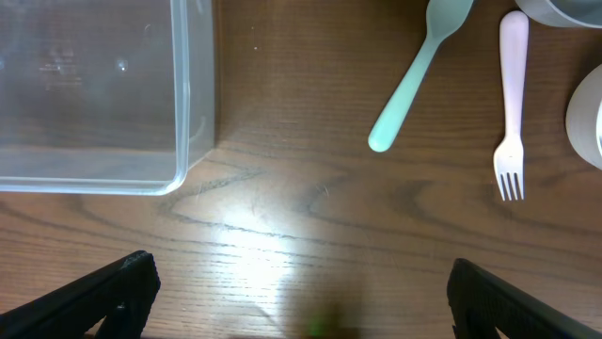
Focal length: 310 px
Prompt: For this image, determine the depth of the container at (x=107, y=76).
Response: About 28.0 centimetres.

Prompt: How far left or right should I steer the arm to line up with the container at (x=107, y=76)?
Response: 17.8 centimetres left.

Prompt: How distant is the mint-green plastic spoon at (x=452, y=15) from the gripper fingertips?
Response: About 25.6 centimetres.

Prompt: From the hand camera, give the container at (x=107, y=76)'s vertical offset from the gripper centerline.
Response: 3.2 centimetres up.

